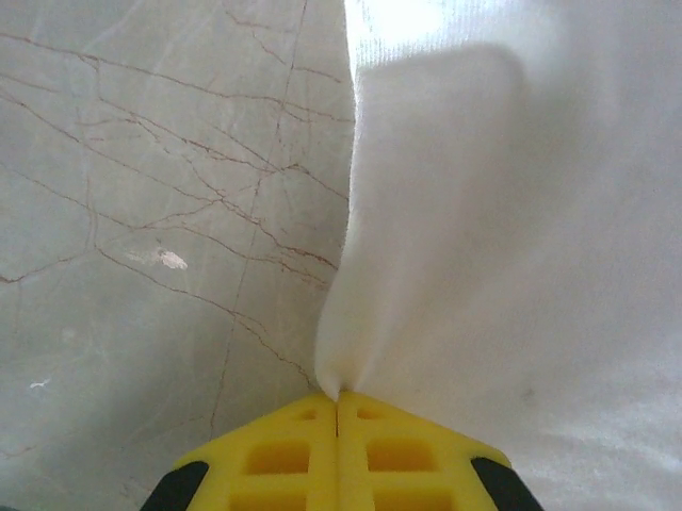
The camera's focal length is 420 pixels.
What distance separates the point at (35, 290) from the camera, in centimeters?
That's 7.6 cm.
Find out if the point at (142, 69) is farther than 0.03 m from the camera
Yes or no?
Yes.
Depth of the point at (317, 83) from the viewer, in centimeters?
I'd estimate 6.8 cm.
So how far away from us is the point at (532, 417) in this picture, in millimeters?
94 mm.
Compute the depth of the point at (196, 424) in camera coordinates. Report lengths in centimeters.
Roughly 8.7 cm.
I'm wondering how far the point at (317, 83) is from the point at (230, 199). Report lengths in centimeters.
2.4 cm
